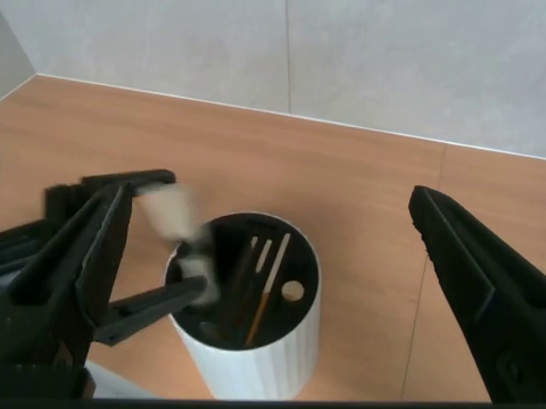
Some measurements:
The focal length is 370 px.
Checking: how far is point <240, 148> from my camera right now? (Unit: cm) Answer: Point <240, 148> sits about 81.3 cm away.
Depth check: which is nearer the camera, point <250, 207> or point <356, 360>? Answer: That would be point <356, 360>.
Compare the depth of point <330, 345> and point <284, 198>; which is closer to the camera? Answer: The closer one is point <330, 345>.
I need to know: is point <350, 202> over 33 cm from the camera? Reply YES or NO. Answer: YES
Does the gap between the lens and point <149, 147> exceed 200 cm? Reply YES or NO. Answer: NO
